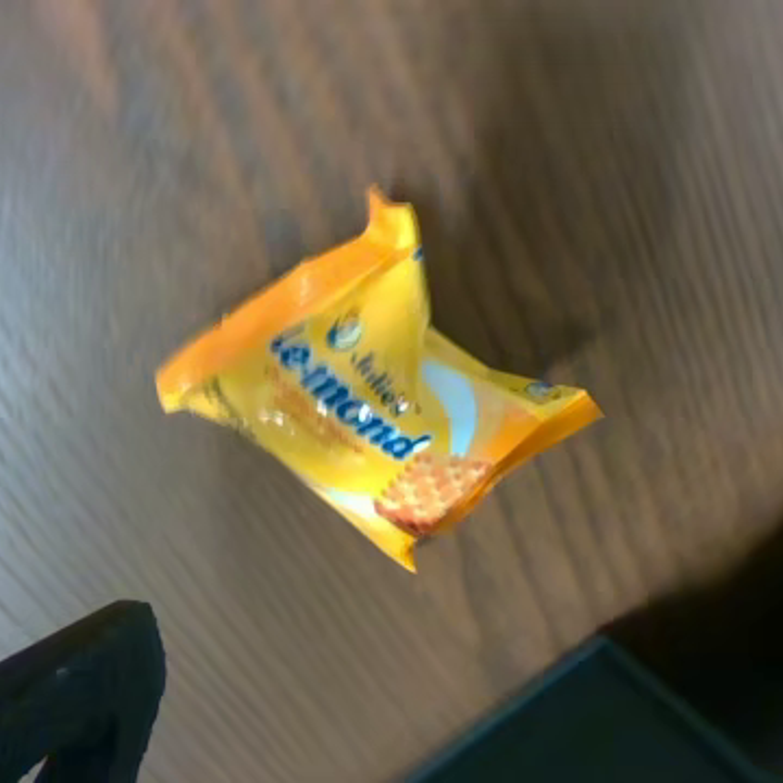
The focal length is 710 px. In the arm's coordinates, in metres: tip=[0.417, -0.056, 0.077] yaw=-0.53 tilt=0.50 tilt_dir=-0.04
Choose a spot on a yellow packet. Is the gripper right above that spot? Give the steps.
Yellow packet: pixel (327, 370)
Going straight down, the gripper lands at: (346, 489)
Error right in the picture ≈ -0.004 m
Error up in the picture ≈ 0.027 m
Picture right, in the arm's axes = (cos(yaw), sin(yaw)) = (cos(-0.53), sin(-0.53)) = (0.863, -0.506)
Picture up, in the arm's axes = (-sin(yaw), cos(yaw)) = (0.506, 0.863)
Move = error right × picture right + error up × picture up = -0.004 × (0.863, -0.506) + 0.027 × (0.506, 0.863) = (0.010, 0.025) m
Target = tip + move = (0.417, -0.056) + (0.010, 0.025) = (0.427, -0.031) m
Length of the move = √(0.010² + 0.025²) = 0.027 m
Lined up (within 0.02 m)? 0.027 ≥ 0.02, so no
